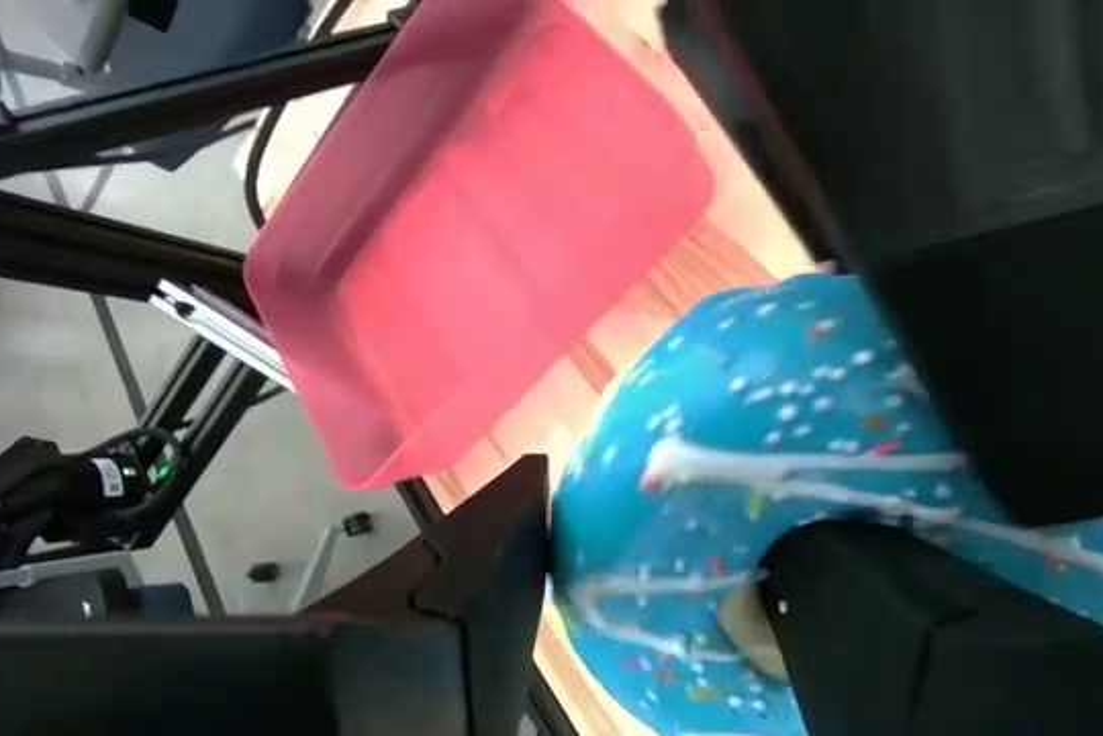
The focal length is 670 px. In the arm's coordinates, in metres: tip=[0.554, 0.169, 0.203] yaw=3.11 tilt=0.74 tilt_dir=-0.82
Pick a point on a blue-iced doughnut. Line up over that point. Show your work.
Blue-iced doughnut: at (771, 430)
Going straight down, the gripper lands at: (651, 484)
Gap right in the image ≈ 0.027 m
Gap up in the image ≈ 0.007 m
Image right, in the arm's axes = (cos(yaw), sin(yaw)) = (cos(3.11), sin(3.11)) = (-1.000, 0.032)
Image up, in the arm's axes = (-sin(yaw), cos(yaw)) = (-0.032, -1.000)
Move = gap right × image right + gap up × image up = 0.027 × (-1.000, 0.032) + 0.007 × (-0.032, -1.000) = (-0.027, -0.006) m
Goal = tip + move = (0.554, 0.169) + (-0.027, -0.006) = (0.527, 0.163) m
Distance to move = √((-0.027)² + (-0.006)²) = 0.028 m
Lined up to begin with (within 0.02 m)? 0.028 ≥ 0.02, so no
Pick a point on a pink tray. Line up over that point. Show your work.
Pink tray: at (501, 187)
Going straight down, the gripper lands at: (651, 484)
Gap right in the image ≈ -0.200 m
Gap up in the image ≈ 0.169 m
Image right, in the arm's axes = (cos(yaw), sin(yaw)) = (cos(3.11), sin(3.11)) = (-1.000, 0.032)
Image up, in the arm's axes = (-sin(yaw), cos(yaw)) = (-0.032, -1.000)
Move = gap right × image right + gap up × image up = -0.200 × (-1.000, 0.032) + 0.169 × (-0.032, -1.000) = (0.195, -0.175) m
Goal = tip + move = (0.554, 0.169) + (0.195, -0.175) = (0.749, -0.006) m
Distance to move = √(0.195² + (-0.175)²) = 0.262 m
Lined up to begin with (within 0.02 m)? 0.262 ≥ 0.02, so no
